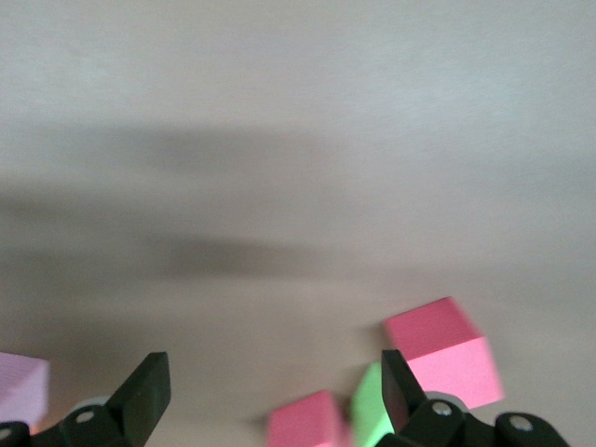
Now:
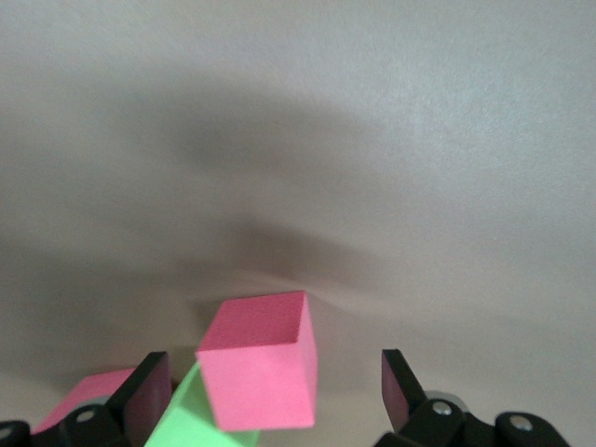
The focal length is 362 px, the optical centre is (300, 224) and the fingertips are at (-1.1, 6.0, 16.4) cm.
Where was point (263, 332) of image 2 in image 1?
[445, 336]
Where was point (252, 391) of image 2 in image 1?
[449, 383]
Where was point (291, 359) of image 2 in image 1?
[476, 351]
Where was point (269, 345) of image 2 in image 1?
[459, 344]
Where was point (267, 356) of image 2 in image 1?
[458, 353]
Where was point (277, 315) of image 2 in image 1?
[444, 320]
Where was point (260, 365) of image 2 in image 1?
[453, 362]
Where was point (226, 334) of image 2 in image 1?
[416, 344]
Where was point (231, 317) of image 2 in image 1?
[406, 330]
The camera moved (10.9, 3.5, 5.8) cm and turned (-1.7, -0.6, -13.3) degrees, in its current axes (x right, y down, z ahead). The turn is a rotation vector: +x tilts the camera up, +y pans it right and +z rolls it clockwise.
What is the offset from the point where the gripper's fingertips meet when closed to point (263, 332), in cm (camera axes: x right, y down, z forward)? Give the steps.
Same point in image 1: (445, 336)
Lens distortion: small
With the camera's turn undone = (445, 336) rotated by (1.7, 0.6, 13.3) degrees = (420, 355)
Disparity in x = 420 − 263 = 157 px
Pixels from centre = 420 − 300 = 120 px
Depth = (focal length × move right − pixels from centre × move ahead) ÷ disparity = (362 × 10.9 − 120 × 5.8) ÷ 157 = (3945.8 − 696) ÷ 157 = 3249.8 ÷ 157 = 20.7 cm
Right of the camera = (x − centre x) × depth ÷ focal length = (263 − 300) × 20.7 ÷ 362 = -2.1 cm
Down from the camera = (y − centre y) × depth ÷ focal length = (332 − 224) × 20.7 ÷ 362 = 6.2 cm
From the fingertips = (right, down, depth) − fingertips = (-2.1, 6.2, 20.7) − (-1.1, 6.0, 16.4) = (-1.0, 0.2, 4.3) cm
If I closed now, would that point be between the fingertips? no
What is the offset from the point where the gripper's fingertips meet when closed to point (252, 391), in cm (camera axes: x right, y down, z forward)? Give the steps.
Same point in image 1: (449, 383)
Lens distortion: small
With the camera's turn undone = (449, 383) rotated by (1.7, 0.6, 13.3) degrees = (412, 401)
Disparity in x = 412 − 252 = 160 px
Pixels from centre = 412 − 300 = 112 px
Depth = (focal length × move right − pixels from centre × move ahead) ÷ disparity = (362 × 10.9 − 112 × 5.8) ÷ 160 = (3945.8 − 649.6) ÷ 160 = 3296.2 ÷ 160 = 20.6 cm
Right of the camera = (x − centre x) × depth ÷ focal length = (252 − 300) × 20.6 ÷ 362 = -2.7 cm
Down from the camera = (y − centre y) × depth ÷ focal length = (391 − 224) × 20.6 ÷ 362 = 9.5 cm
From the fingertips = (right, down, depth) − fingertips = (-2.7, 9.5, 20.6) − (-1.1, 6.0, 16.4) = (-1.6, 3.5, 4.2) cm
If I closed now, would that point be between the fingertips? no
